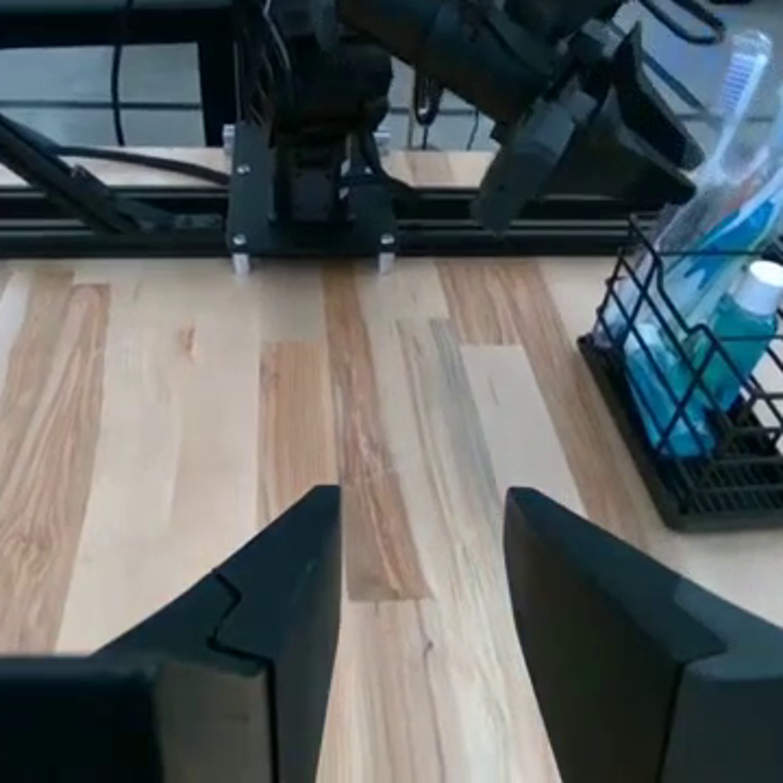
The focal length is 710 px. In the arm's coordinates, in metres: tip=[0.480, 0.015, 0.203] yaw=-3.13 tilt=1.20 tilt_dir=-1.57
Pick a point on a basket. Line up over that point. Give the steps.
Basket: at (736, 481)
Where the gripper would land: below the image
Error right in the image ≈ 0.204 m
Error up in the image ≈ 0.184 m
Image right, in the arm's axes = (cos(yaw), sin(yaw)) = (cos(-3.13), sin(-3.13)) = (-1.000, -0.012)
Image up, in the arm's axes = (-sin(yaw), cos(yaw)) = (0.012, -1.000)
Move = error right * image right + error up * image up = 0.204 * (-1.000, -0.012) + 0.184 * (0.012, -1.000) = (-0.202, -0.186) m
New position = tip + move = (0.480, 0.015) + (-0.202, -0.186) = (0.278, -0.171) m
Length of the move = sqrt((-0.202)^2 + (-0.186)^2) = 0.275 m
Lined up before moving (within 0.02 m)? 0.275 >= 0.02, so no
